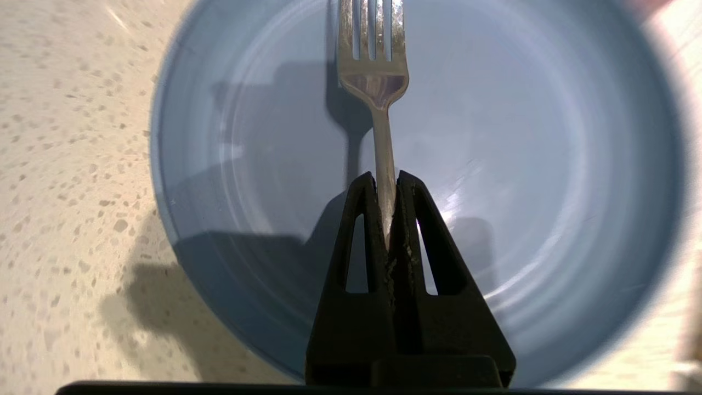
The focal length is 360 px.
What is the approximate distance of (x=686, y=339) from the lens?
0.452 ft

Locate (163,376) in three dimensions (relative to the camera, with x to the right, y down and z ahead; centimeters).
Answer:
(-7.0, 6.5, 13.1)

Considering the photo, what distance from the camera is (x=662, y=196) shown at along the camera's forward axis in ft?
0.44

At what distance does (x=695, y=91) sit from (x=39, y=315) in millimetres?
291

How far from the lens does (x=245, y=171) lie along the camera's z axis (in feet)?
0.45

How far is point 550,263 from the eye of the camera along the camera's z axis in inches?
5.42

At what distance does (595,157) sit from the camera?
0.15 metres

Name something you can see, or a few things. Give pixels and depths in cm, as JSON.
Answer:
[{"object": "slim silver metal fork", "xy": [378, 110], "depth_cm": 12.6}]

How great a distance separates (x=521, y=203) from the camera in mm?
143

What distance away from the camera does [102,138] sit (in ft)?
0.48

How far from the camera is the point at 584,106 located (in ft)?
0.49

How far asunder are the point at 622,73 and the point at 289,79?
0.14m

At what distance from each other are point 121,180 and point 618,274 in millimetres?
195

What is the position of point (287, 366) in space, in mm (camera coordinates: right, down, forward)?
(-22, 56, 121)

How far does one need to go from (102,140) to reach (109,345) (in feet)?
0.27
